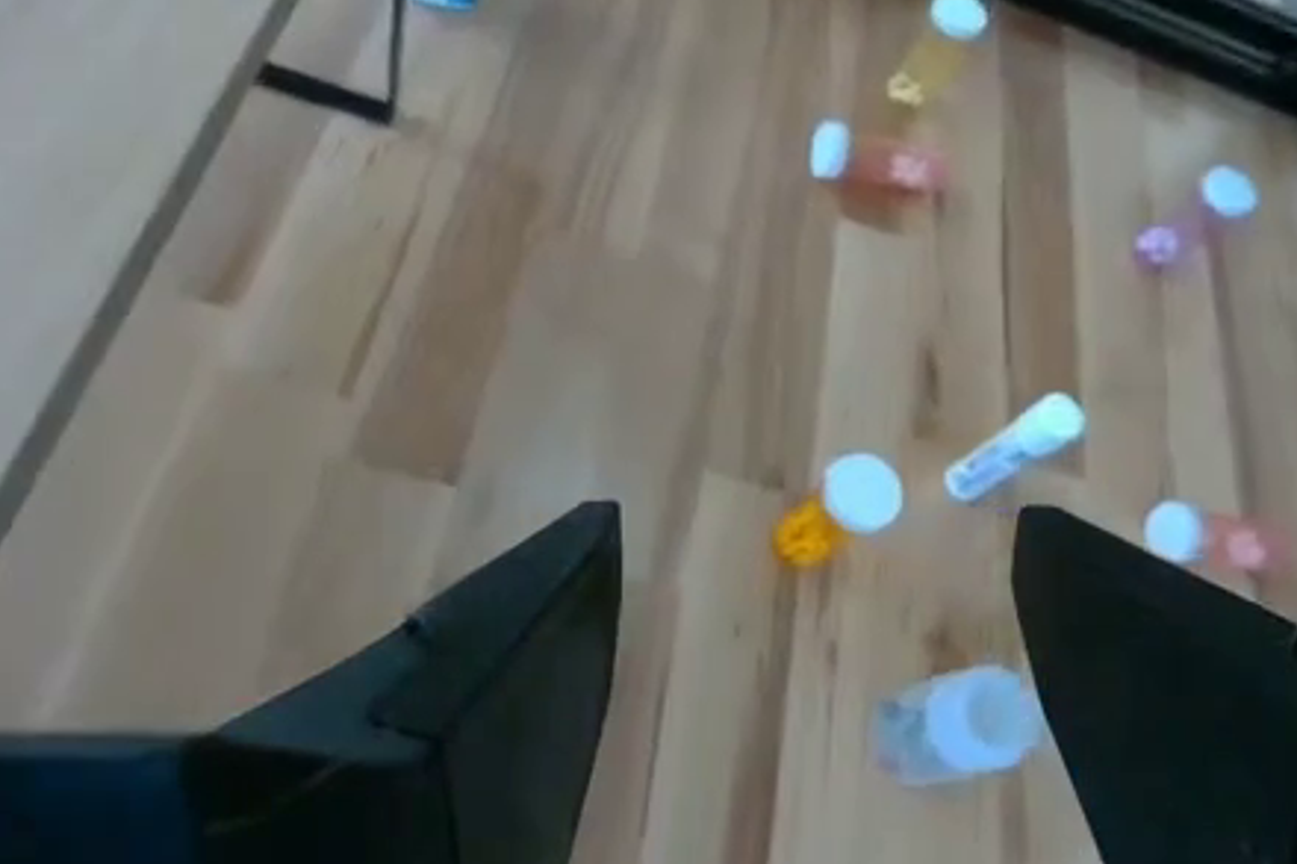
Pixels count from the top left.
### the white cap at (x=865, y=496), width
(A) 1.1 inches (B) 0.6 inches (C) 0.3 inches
A

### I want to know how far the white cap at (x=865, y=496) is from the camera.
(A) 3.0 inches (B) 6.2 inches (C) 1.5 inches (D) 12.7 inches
D

